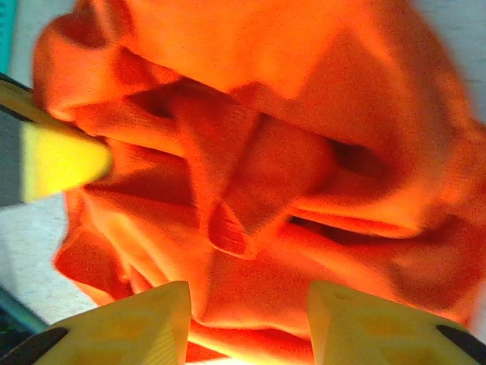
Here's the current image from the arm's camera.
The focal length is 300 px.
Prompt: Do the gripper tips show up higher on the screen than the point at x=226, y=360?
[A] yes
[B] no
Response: [A] yes

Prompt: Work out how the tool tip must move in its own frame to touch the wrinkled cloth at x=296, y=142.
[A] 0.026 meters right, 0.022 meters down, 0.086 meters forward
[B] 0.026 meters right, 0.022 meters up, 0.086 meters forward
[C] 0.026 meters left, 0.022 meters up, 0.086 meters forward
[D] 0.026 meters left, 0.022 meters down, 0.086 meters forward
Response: [B] 0.026 meters right, 0.022 meters up, 0.086 meters forward

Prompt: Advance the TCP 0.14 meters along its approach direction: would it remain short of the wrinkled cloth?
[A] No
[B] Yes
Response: [A] No

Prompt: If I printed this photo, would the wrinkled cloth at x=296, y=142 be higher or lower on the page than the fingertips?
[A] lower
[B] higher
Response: [B] higher

